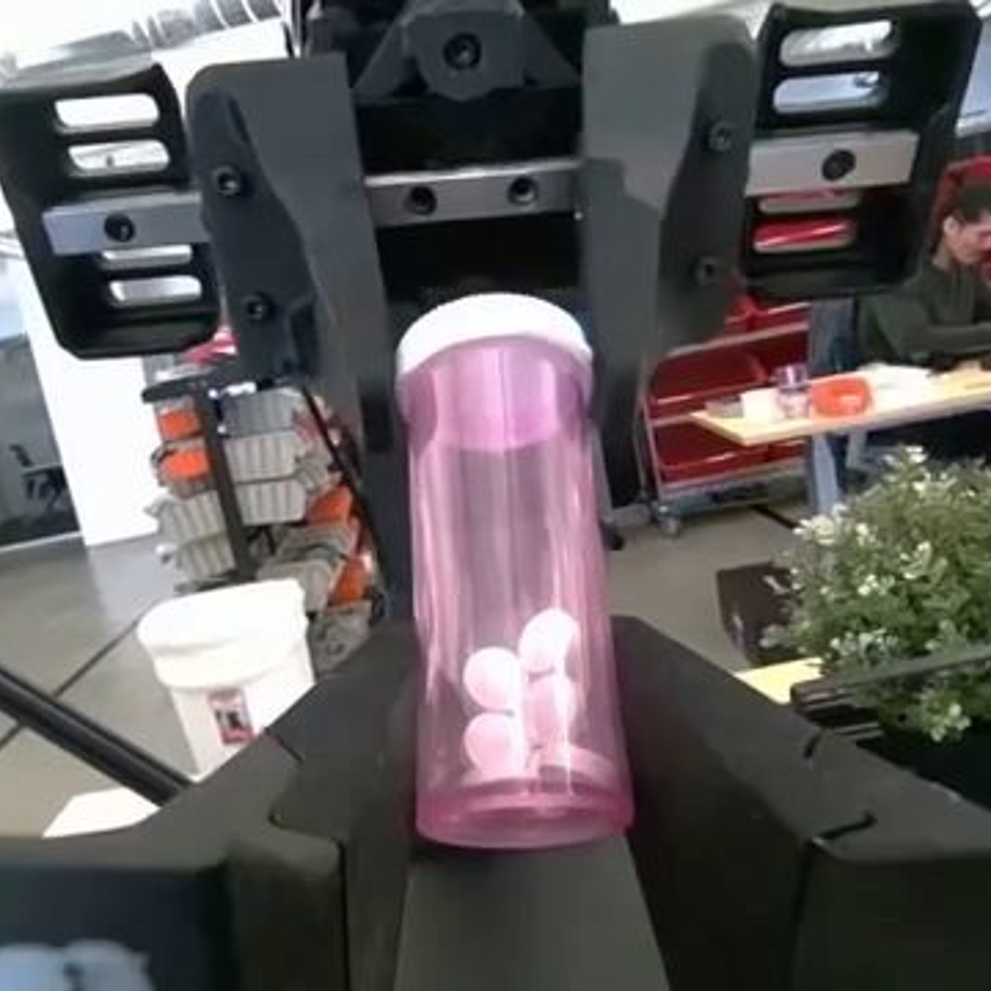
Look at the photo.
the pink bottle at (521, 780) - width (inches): 0.9
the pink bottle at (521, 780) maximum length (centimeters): 7.0
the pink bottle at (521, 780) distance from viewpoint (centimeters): 9.2
